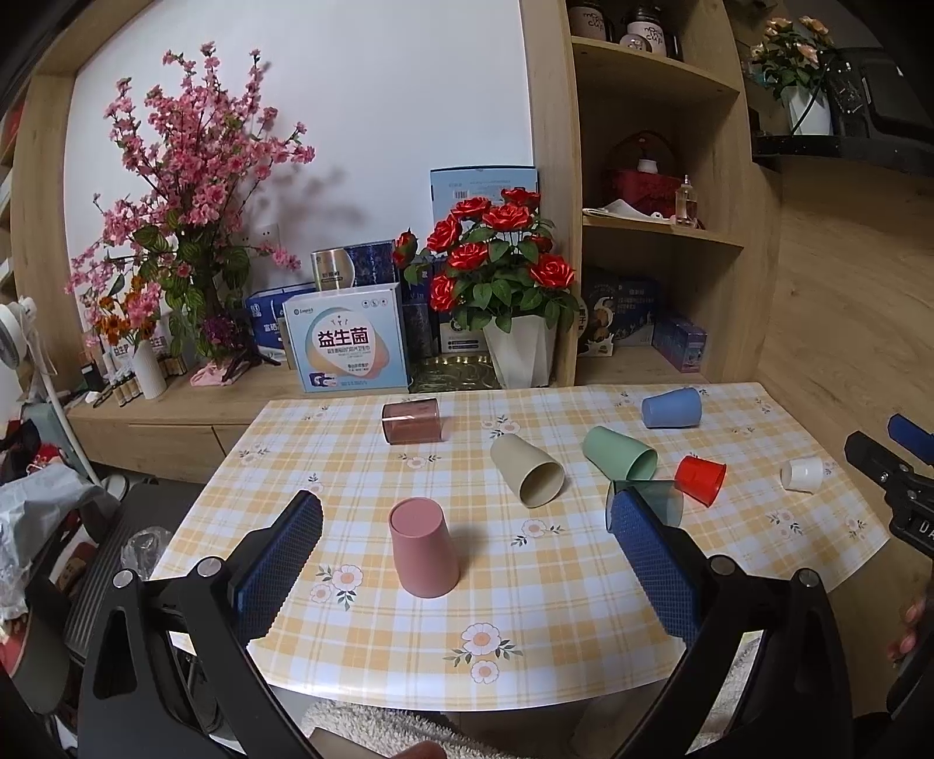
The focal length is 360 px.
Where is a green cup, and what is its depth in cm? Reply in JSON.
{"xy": [620, 457], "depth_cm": 45.1}
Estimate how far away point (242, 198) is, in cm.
85.6
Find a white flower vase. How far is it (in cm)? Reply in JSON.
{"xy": [520, 354], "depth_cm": 72.6}
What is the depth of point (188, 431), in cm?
78.0
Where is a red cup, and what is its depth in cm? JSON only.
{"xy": [699, 478], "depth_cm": 41.1}
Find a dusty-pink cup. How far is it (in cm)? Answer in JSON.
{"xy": [423, 546], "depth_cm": 31.2}
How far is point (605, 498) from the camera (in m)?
0.460
